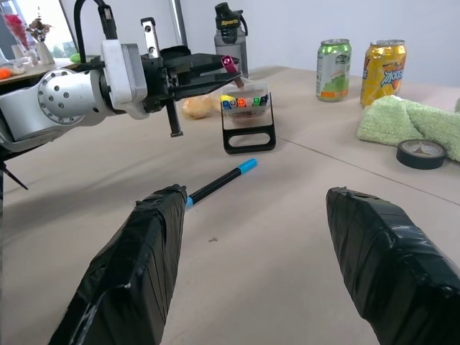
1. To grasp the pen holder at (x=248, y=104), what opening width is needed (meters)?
0.076m
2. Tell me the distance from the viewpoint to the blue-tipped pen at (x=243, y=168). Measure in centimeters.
36.6cm
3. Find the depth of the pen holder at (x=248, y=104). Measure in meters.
0.401m
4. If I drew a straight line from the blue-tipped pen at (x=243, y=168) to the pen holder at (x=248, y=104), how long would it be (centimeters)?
9.7cm
